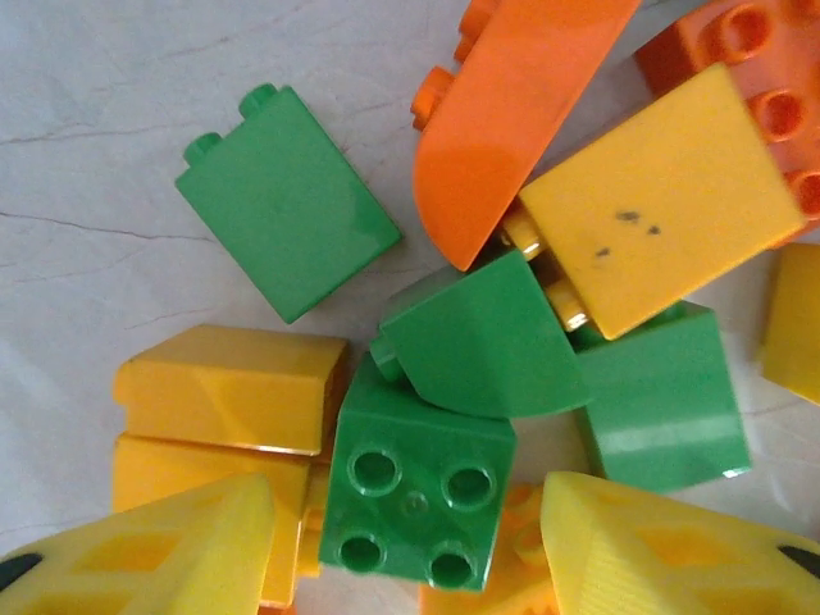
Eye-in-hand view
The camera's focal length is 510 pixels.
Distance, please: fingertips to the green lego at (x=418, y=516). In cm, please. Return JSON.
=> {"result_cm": 0.7}
